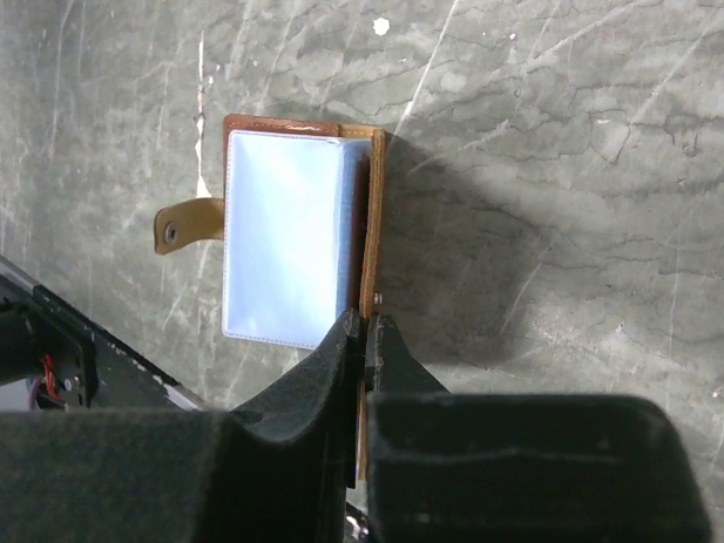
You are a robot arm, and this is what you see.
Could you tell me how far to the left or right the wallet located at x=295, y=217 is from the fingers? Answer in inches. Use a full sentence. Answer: Taken left-right from the claw, the wallet located at x=295, y=217 is located 1.0 inches to the left.
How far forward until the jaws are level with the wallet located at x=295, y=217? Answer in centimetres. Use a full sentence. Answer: Looking down the gripper's axis, the fingertips are behind the wallet located at x=295, y=217 by 3.7 centimetres.
